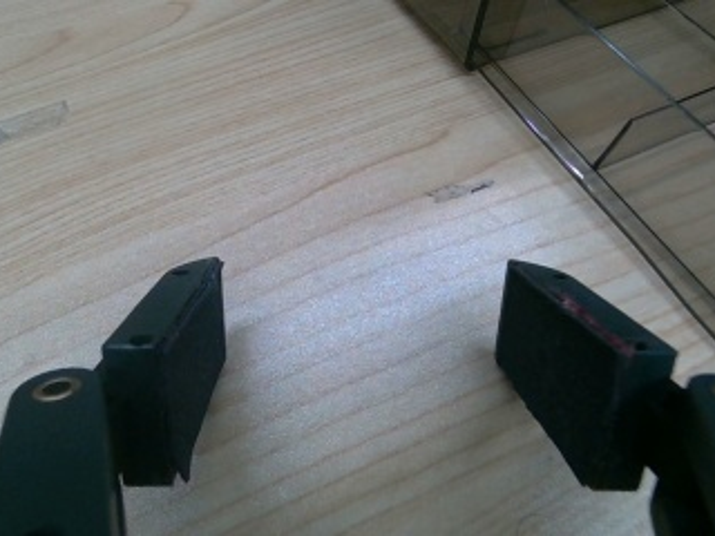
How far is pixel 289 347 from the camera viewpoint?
0.351 ft

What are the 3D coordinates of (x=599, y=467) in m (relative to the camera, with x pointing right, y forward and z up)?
(0.033, 0.070, -0.028)

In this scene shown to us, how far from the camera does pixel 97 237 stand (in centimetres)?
11.7

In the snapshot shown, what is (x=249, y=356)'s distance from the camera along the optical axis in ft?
0.34

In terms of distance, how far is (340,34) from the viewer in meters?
0.16

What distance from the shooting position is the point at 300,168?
133 millimetres

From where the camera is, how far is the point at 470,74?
0.514 ft

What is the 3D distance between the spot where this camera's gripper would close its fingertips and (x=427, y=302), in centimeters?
1.7

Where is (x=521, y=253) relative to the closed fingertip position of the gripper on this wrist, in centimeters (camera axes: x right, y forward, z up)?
(4.1, 1.0, 1.1)

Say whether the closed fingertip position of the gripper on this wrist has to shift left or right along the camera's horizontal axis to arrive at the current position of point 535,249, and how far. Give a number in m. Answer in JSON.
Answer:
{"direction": "right", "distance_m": 0.044}

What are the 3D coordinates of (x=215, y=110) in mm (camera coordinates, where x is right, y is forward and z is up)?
(-43, 142, 47)

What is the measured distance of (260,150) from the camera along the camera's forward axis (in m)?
0.14

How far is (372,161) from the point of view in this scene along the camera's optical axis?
13.6 centimetres

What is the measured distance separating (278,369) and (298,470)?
2.1cm

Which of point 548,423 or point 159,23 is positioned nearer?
point 548,423

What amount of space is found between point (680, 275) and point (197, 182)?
12.4cm

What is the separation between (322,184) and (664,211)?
90 mm

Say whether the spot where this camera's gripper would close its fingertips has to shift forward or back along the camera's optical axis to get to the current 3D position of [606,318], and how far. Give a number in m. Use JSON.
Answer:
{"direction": "back", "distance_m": 0.041}

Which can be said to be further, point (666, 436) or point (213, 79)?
point (213, 79)

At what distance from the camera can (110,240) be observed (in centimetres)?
11.7

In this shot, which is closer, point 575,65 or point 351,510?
point 351,510

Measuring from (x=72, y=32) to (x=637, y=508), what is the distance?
0.671ft

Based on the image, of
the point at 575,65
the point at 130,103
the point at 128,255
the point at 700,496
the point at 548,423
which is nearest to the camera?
the point at 700,496

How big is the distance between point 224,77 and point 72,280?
0.258 feet

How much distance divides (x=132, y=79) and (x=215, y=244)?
0.07m

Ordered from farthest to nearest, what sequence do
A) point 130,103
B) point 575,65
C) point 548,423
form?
point 575,65
point 130,103
point 548,423

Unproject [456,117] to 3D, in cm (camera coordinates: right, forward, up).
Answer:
(2.9, 14.7, 4.5)
